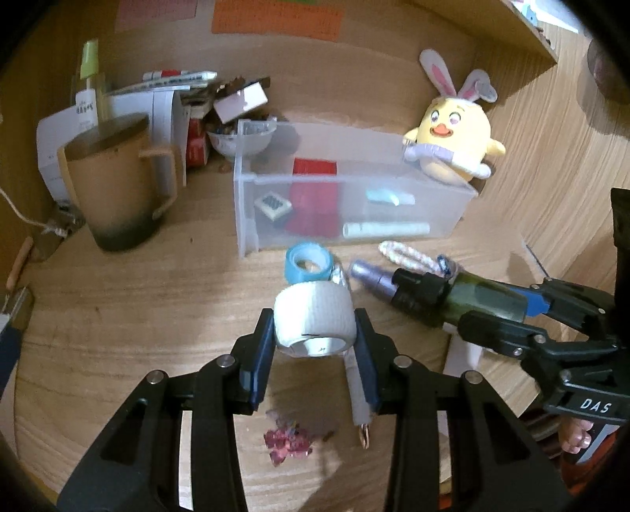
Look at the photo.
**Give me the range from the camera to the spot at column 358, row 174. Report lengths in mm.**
About 356mm.

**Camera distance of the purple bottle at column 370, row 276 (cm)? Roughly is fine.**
Somewhere near 19cm.

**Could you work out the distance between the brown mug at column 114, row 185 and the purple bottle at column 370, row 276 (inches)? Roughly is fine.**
Straight line: 9in.

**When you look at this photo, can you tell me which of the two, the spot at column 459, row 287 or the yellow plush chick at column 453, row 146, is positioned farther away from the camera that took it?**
The yellow plush chick at column 453, row 146.

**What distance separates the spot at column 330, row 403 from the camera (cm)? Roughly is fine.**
13cm, roughly.

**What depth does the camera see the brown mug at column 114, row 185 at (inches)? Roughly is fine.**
I'd say 6in.

